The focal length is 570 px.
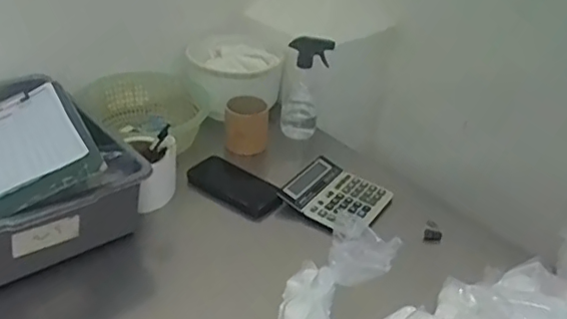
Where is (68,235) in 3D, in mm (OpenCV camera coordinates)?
(-299, 105, 797)

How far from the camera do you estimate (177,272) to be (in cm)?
99.8

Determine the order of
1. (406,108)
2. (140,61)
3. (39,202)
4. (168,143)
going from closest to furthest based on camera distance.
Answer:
1. (39,202)
2. (168,143)
3. (140,61)
4. (406,108)

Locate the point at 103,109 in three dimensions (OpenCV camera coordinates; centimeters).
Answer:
(-36.9, -10.2, 117.7)

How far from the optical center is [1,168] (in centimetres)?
84.0

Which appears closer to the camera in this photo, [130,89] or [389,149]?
[130,89]

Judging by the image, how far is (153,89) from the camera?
47.51 inches

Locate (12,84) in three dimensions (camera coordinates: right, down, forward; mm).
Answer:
(-480, -132, 1015)

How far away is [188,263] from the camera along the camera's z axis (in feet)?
3.29

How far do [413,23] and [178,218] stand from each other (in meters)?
0.60

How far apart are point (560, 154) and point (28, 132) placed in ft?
2.95

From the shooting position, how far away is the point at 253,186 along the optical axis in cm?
101.2

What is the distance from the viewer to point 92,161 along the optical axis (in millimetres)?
776

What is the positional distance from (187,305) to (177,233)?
0.410ft

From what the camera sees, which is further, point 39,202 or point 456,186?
point 456,186

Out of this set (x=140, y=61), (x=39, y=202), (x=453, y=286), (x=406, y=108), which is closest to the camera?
(x=39, y=202)

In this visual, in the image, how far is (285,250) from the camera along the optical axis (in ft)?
3.16

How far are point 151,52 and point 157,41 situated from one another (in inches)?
1.00

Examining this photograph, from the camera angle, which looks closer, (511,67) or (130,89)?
(511,67)

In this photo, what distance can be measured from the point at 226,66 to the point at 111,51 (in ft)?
0.83

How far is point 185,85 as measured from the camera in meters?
1.23

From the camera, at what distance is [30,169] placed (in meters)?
0.81

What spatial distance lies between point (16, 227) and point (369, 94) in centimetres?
90.5
